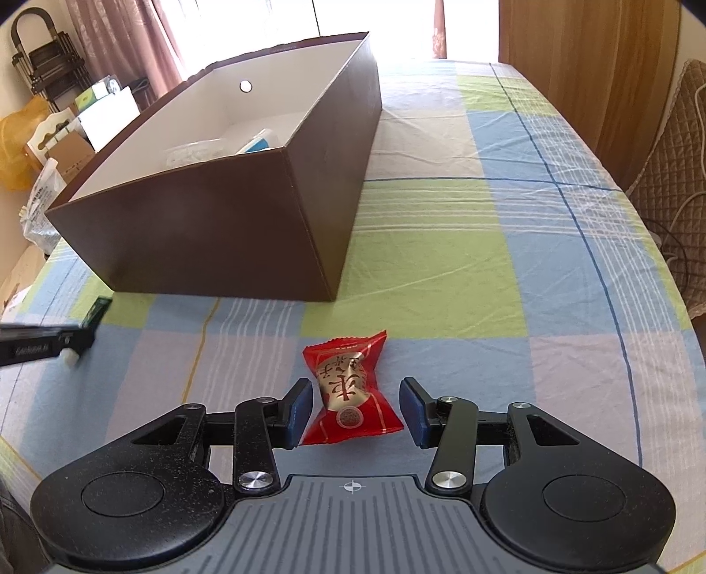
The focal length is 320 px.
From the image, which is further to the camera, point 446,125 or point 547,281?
point 446,125

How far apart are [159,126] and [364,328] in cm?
33.9

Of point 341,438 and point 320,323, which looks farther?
point 320,323

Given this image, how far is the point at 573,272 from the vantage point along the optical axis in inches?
8.11

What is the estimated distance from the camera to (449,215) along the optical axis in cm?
25.7

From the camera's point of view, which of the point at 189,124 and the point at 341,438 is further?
the point at 189,124

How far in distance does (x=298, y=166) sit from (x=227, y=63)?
1.268 feet

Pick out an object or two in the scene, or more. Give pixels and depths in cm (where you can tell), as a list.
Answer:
- box (199, 230): 17.8 cm
- quilted chair (671, 177)
- red candy packet (351, 393): 12.9 cm

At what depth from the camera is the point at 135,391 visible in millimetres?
205

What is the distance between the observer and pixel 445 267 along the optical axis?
227 millimetres

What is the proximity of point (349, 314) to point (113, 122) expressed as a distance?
1.376 metres

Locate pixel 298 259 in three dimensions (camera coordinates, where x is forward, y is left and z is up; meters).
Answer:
(0.189, 0.031, 0.027)

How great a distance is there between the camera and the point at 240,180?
0.144 metres

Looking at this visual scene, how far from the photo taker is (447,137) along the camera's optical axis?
0.330 metres

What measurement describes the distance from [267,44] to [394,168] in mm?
1712

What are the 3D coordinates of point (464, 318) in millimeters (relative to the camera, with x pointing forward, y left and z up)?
(202, -71, -7)

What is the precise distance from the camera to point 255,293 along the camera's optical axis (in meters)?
0.228

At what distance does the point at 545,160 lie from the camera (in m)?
0.288
